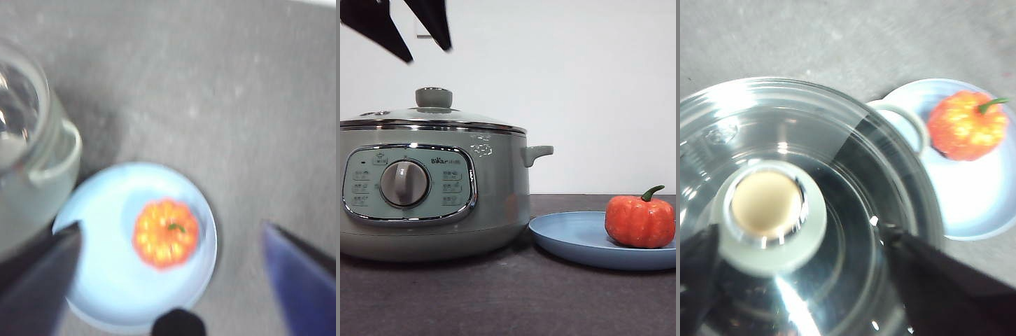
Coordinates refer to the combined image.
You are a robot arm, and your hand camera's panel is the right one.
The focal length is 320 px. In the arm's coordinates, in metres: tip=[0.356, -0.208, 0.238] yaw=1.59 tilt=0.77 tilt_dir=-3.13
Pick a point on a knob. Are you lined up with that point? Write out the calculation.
Knob: pixel (767, 204)
Going straight down, the gripper lands at: (800, 255)
Gap right in the picture ≈ -0.019 m
Gap up in the picture ≈ 0.024 m
Picture right, in the arm's axes = (cos(yaw), sin(yaw)) = (cos(1.59), sin(1.59)) = (-0.019, 1.000)
Picture up, in the arm's axes = (-sin(yaw), cos(yaw)) = (-1.000, -0.019)
Move = gap right * picture right + gap up * picture up = -0.019 * (-0.019, 1.000) + 0.024 * (-1.000, -0.019) = (-0.024, -0.019) m
New position = tip + move = (0.356, -0.208) + (-0.024, -0.019) = (0.332, -0.227) m
Distance to move = sqrt((-0.024)^2 + (-0.019)^2) = 0.031 m
Lined up (within 0.02 m)? 0.031 >= 0.02, so no
